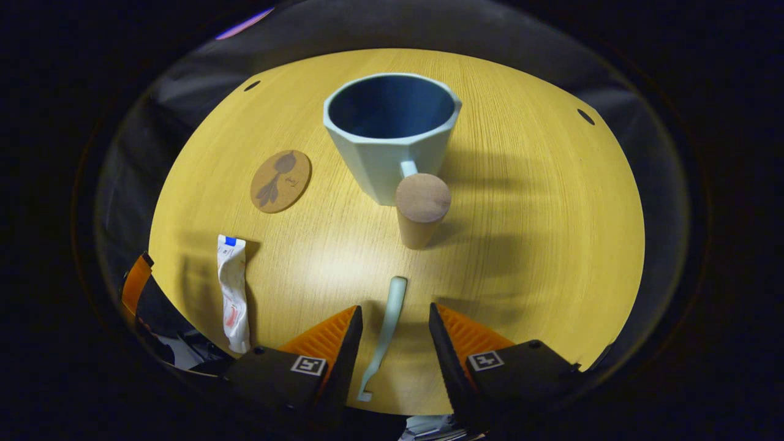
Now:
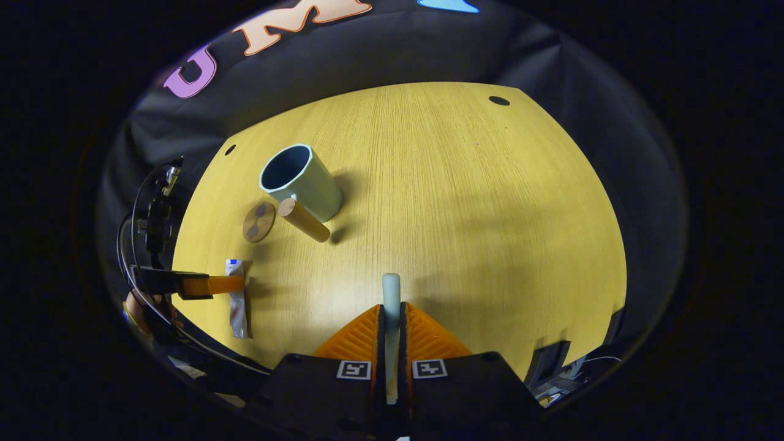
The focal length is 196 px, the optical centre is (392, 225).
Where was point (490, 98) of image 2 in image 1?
[578, 110]
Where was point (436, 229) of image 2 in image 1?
[545, 255]
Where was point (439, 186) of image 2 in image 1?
[552, 199]
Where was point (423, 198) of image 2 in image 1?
[538, 210]
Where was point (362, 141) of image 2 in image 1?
hidden
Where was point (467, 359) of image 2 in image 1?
on the gripper
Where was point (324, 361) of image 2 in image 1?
on the gripper
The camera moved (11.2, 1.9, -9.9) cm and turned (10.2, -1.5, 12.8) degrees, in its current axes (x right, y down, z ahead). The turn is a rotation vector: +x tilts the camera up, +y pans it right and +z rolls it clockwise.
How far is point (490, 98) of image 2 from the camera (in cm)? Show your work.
Same point in image 1: (578, 110)
Lens distortion: too large to triangulate
Depth ≈ 35.6 cm
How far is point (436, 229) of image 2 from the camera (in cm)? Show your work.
Same point in image 1: (545, 255)
Lens distortion: too large to triangulate
Depth ≈ 24.4 cm
